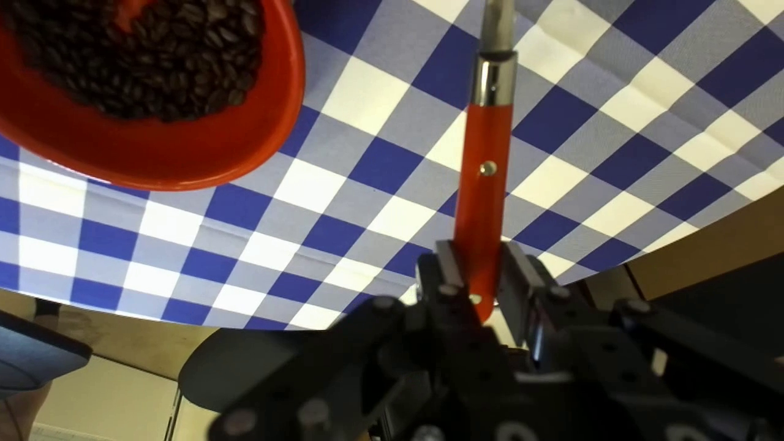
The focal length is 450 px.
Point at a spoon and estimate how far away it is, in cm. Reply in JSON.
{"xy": [486, 158], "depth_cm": 14.6}
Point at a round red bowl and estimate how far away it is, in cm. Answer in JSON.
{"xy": [146, 153], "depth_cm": 25.5}
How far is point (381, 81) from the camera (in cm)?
27.1
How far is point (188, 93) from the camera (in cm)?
25.0
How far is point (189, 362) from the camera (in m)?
1.290
